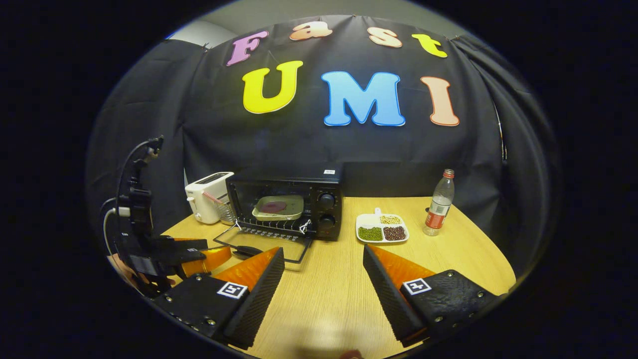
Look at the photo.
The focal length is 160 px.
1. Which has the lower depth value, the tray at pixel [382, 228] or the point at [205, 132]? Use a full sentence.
Comparing the tray at pixel [382, 228] with the point at [205, 132], the nearer to the camera is the tray at pixel [382, 228].
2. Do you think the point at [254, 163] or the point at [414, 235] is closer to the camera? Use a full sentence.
Weighing the point at [254, 163] against the point at [414, 235] for camera distance, the nearer is the point at [414, 235].
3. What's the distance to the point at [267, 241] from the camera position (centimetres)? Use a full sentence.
The depth of the point at [267, 241] is 41.0cm.
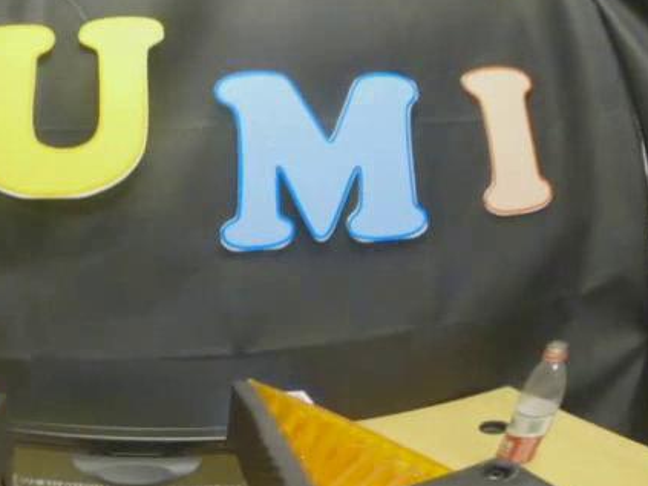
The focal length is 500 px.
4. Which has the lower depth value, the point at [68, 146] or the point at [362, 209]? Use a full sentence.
Comparing the point at [68, 146] with the point at [362, 209], the nearer to the camera is the point at [68, 146].
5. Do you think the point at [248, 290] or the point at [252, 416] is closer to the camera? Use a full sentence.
Weighing the point at [248, 290] against the point at [252, 416] for camera distance, the nearer is the point at [252, 416].
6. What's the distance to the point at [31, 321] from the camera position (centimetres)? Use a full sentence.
The depth of the point at [31, 321] is 65.0cm.
